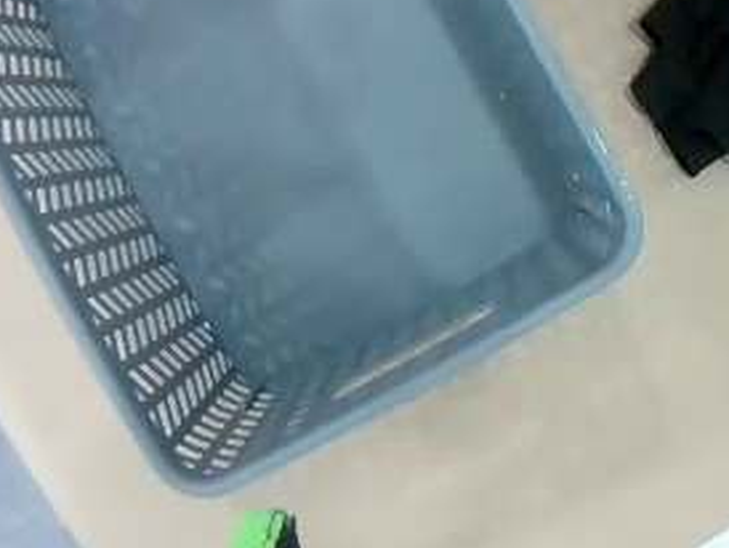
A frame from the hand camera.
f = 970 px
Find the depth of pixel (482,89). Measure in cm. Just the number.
47.1
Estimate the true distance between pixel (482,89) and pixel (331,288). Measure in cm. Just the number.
12.7
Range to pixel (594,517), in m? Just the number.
0.502
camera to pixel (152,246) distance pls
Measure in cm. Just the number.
49.3
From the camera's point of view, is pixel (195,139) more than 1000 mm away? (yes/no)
No.
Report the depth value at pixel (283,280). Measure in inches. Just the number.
19.7
